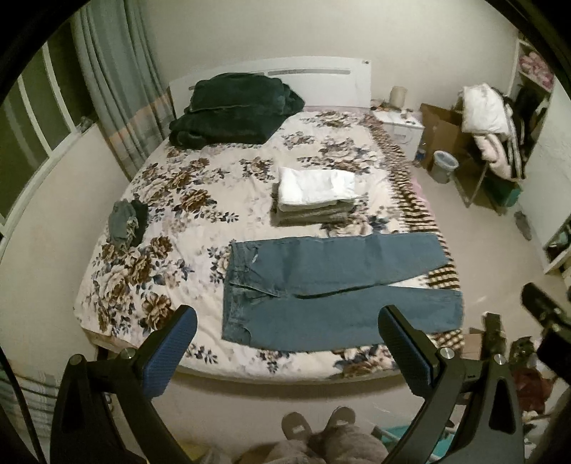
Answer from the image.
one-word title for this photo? Bedroom
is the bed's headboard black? No, the headboard is white.
Check if the spot at 456,116 is closer to camera than the floral-covered bed @ 200,200. Write 1 for yes and 0 for no. 0
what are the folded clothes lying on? a floral bedsheet
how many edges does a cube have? A cube has 12 edges.
What's the straight distance from the spot at 456,116 over to the floral-covered bed @ 200,200 in m? 2.423
What's the z-distance of the blue denim pants @ 332,289 from the camera in m? 0.696
